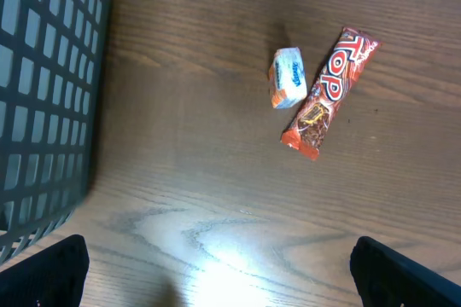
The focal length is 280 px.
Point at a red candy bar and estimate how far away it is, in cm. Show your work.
Location: (356, 47)
Opposite edges: (297, 149), (365, 33)
Size in pixels = √((365 - 297)² + (149 - 33)²) = 134 px
Real size ≈ 16.8 cm
Depth = focal length · real size / size in pixels = 280 · 16.8 / 134 = 35.1 cm
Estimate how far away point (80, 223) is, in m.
0.370
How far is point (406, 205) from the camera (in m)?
0.354
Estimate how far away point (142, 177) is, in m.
0.368
